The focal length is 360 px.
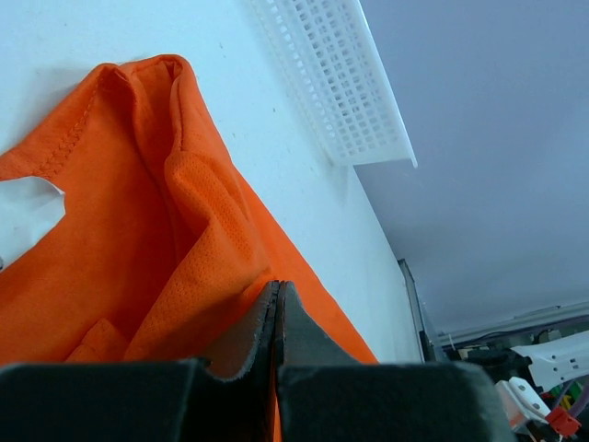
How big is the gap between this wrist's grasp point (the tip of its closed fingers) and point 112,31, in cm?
13.5

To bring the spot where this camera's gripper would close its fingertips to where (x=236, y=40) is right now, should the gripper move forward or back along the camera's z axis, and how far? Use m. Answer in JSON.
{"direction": "forward", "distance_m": 0.153}

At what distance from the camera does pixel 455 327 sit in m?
0.987

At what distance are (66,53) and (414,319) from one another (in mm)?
661

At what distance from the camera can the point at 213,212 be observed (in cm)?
13.3

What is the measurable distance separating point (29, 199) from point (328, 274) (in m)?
0.243

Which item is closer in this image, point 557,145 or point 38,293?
point 38,293

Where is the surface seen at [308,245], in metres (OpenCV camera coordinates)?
(0.007, 0.017, 0.293)

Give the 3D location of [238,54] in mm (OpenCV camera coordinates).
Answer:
(-51, -139, 293)

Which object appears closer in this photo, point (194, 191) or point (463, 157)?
point (194, 191)

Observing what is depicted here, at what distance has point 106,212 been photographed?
0.415 feet

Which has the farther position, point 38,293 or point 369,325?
point 369,325

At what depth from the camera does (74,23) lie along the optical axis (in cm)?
13.9

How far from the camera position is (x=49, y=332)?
96 millimetres

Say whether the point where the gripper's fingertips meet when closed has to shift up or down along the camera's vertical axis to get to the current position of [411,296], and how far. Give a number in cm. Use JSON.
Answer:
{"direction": "down", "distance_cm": 12.3}

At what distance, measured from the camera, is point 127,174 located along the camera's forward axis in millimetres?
139

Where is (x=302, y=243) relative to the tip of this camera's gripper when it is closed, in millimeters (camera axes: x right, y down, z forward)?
(10, -9, 133)

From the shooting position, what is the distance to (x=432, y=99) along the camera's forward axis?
657 millimetres

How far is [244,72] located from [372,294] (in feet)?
0.945

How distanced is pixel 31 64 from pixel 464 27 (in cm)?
65.3

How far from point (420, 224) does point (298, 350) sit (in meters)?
0.783

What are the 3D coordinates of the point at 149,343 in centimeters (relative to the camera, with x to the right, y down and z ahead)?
(-4.3, 3.4, 10.1)

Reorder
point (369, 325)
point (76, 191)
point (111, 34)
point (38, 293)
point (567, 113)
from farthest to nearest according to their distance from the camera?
point (567, 113)
point (369, 325)
point (111, 34)
point (76, 191)
point (38, 293)

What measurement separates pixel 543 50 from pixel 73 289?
29.45 inches

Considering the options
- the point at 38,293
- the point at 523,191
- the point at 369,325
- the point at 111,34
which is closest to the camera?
the point at 38,293

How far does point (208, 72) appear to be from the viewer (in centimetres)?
23.2

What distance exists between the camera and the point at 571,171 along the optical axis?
0.705 metres
